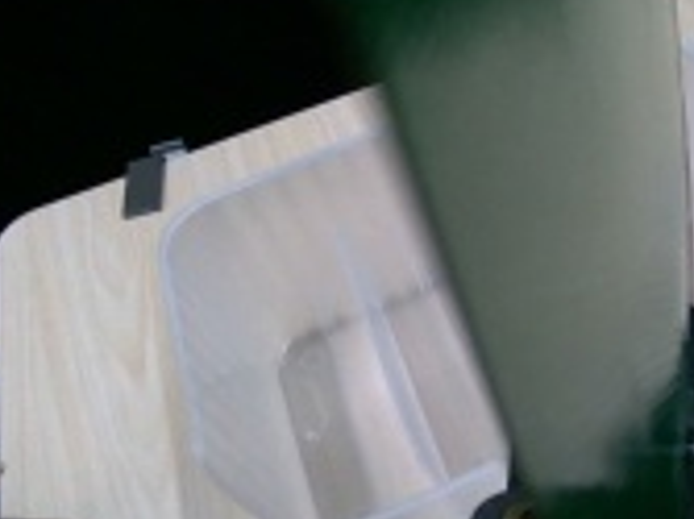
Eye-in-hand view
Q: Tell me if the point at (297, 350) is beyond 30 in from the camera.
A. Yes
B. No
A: B.
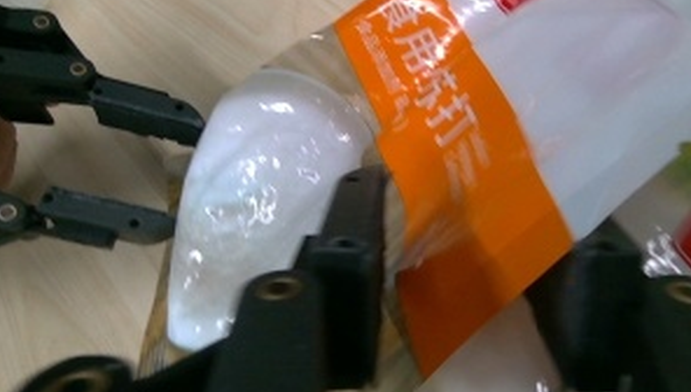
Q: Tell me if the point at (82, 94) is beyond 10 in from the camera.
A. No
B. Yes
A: A.
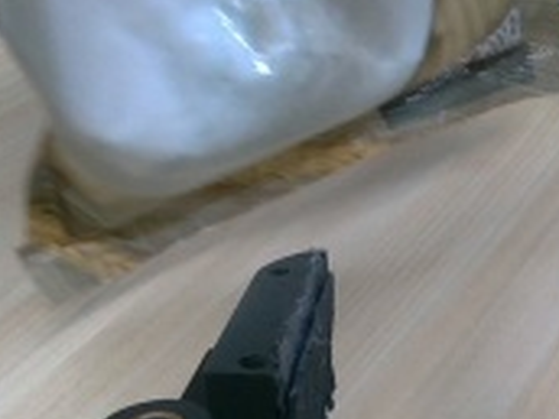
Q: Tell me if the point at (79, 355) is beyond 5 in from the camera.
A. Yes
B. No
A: A.
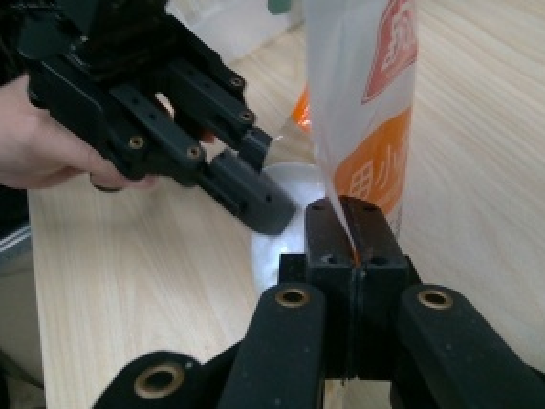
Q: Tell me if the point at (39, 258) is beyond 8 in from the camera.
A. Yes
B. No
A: A.
